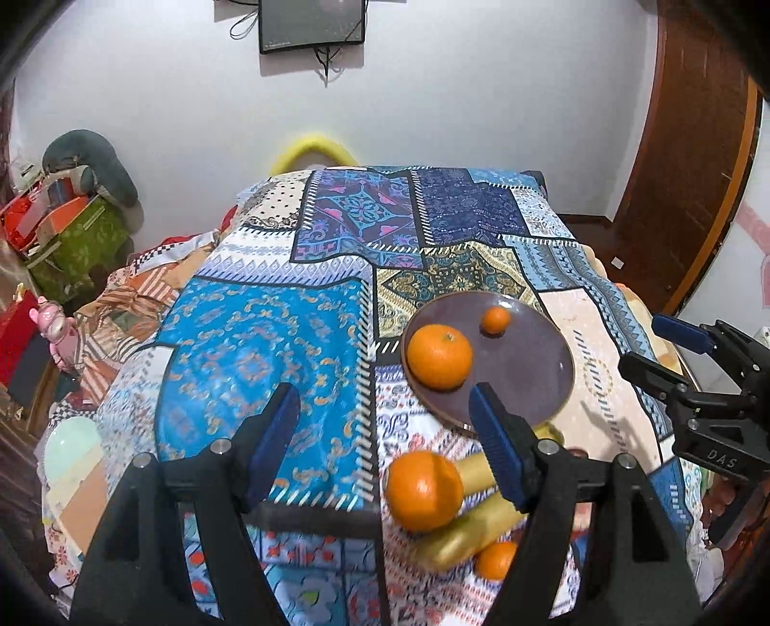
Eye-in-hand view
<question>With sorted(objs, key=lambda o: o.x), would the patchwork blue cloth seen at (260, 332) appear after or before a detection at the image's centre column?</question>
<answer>Before.</answer>
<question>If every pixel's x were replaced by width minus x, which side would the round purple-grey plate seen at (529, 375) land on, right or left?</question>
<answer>Left.</answer>
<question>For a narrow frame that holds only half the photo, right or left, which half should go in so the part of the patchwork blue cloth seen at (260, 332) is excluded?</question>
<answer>Right.</answer>
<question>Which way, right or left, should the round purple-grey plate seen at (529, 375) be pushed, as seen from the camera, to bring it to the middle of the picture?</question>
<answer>Left.</answer>
